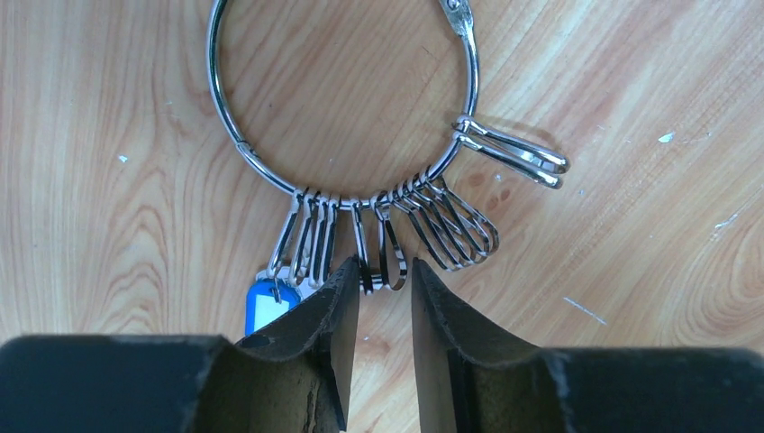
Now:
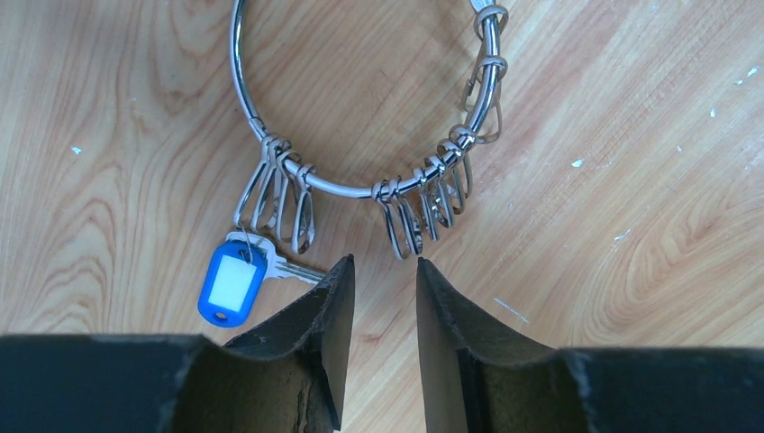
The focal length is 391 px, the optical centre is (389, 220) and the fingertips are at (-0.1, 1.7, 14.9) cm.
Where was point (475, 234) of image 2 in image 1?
[540, 227]
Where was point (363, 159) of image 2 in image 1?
[409, 148]
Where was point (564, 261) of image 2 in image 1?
[650, 253]
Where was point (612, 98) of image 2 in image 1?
[713, 53]
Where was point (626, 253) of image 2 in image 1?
[731, 242]
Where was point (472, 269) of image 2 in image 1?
[538, 265]
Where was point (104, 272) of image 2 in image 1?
[159, 277]
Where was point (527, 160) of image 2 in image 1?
[601, 137]
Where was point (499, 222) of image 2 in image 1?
[568, 211]
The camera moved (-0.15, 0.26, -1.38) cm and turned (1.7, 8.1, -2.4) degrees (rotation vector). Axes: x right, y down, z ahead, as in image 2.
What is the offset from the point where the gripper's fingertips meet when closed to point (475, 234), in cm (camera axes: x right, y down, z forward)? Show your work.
Same point in image 1: (540, 227)
Lens distortion: small
With the camera's turn undone = (540, 227) rotated by (-1.7, -8.1, 2.4) degrees = (479, 243)
Disparity in y = 243 − 234 = 9 px, too small to triangulate
Depth ≈ 15.8 cm
Right of the camera = (x − centre x) × depth / focal length = (475 − 389) × 15.8 / 391 = 3.5 cm
Down from the camera = (y − centre y) × depth / focal length = (234 − 220) × 15.8 / 391 = 0.6 cm
Offset = (right, down, depth) − fingertips = (3.5, 0.6, 15.8) − (-0.1, 1.7, 14.9) = (3.6, -1.1, 0.9) cm
Is that point where the fingertips would close? maybe
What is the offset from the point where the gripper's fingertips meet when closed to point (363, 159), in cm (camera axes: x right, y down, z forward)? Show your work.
Same point in image 1: (409, 148)
Lens distortion: small
With the camera's turn undone = (409, 148) rotated by (-1.7, -8.1, 2.4) degrees = (356, 160)
Disparity in x = 356 − 363 = -7 px, too small to triangulate
Depth ≈ 14.3 cm
Right of the camera = (x − centre x) × depth / focal length = (363 − 389) × 14.3 / 391 = -1.0 cm
Down from the camera = (y − centre y) × depth / focal length = (159 − 220) × 14.3 / 391 = -2.2 cm
Offset = (right, down, depth) − fingertips = (-1.0, -2.2, 14.3) − (-0.1, 1.7, 14.9) = (-0.9, -3.9, -0.6) cm
Is that point where the fingertips would close? no
